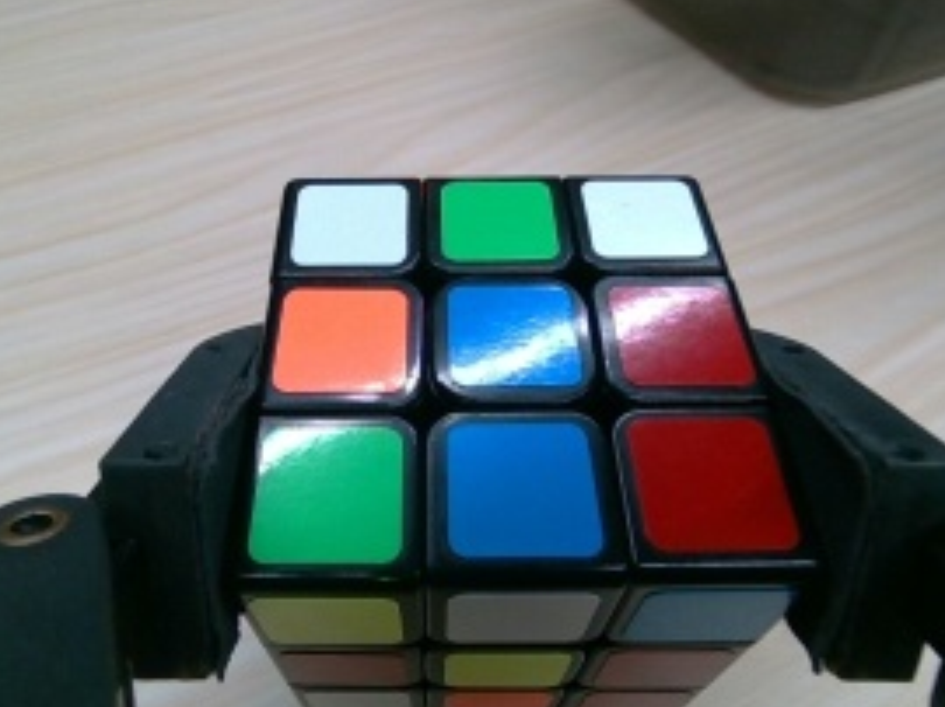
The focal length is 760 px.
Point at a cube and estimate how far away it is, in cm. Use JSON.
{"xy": [523, 558], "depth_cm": 6.7}
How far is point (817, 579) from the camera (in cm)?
6.9
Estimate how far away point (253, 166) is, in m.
0.249
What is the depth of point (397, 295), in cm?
8.4
